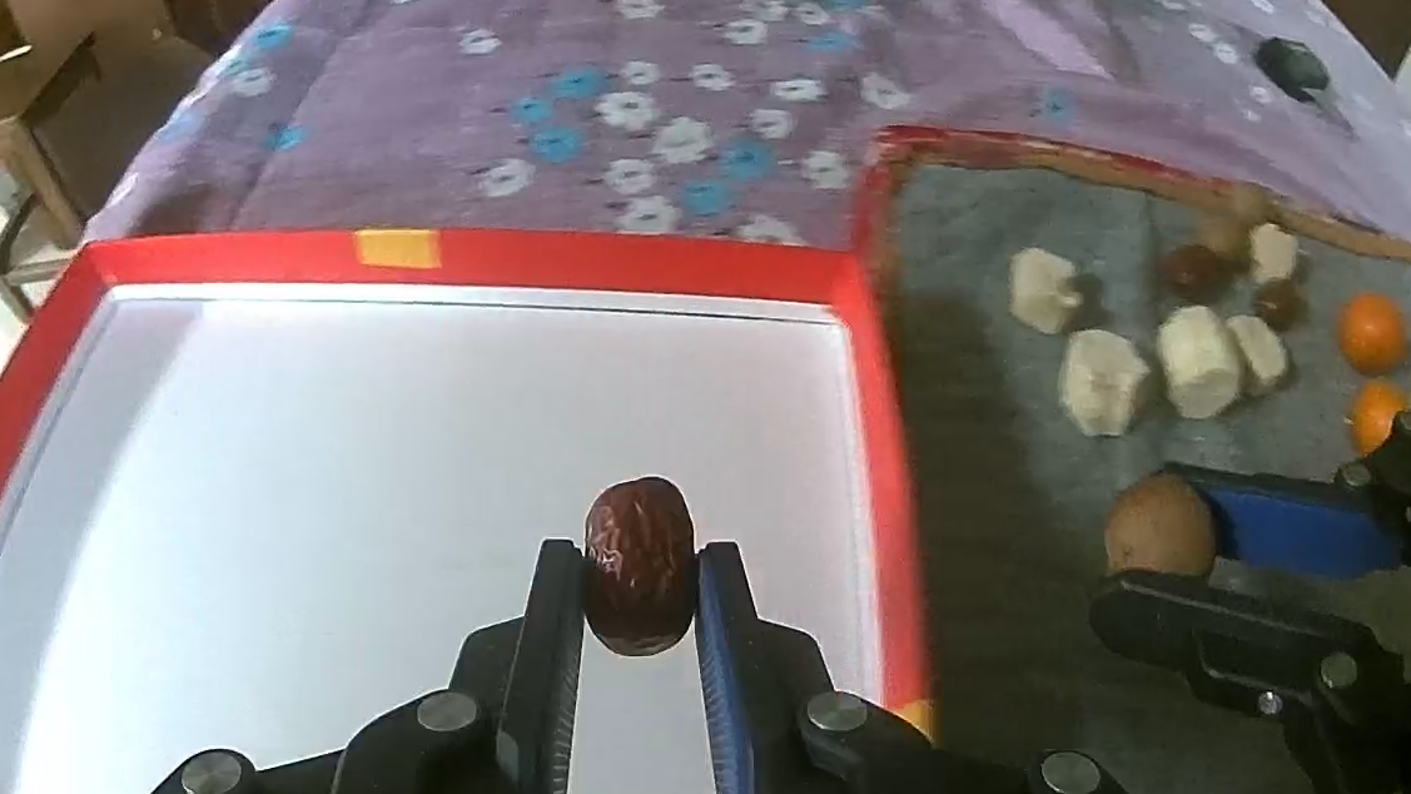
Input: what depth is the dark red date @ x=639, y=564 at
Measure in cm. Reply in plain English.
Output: In this image, the depth of the dark red date @ x=639, y=564 is roughly 11.2 centimetres.
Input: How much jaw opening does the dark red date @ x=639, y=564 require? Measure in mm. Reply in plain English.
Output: The dark red date @ x=639, y=564 is roughly 17 millimetres across.
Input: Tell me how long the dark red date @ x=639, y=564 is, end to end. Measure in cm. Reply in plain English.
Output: End to end, the dark red date @ x=639, y=564 spans about 2.8 centimetres.
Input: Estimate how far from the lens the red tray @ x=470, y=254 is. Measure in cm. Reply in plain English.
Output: The red tray @ x=470, y=254 appears at a camera distance of 21.8 centimetres.
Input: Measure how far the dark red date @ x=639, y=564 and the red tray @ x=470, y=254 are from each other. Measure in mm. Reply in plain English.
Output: The straight-line distance between the dark red date @ x=639, y=564 and the red tray @ x=470, y=254 is 133 millimetres.
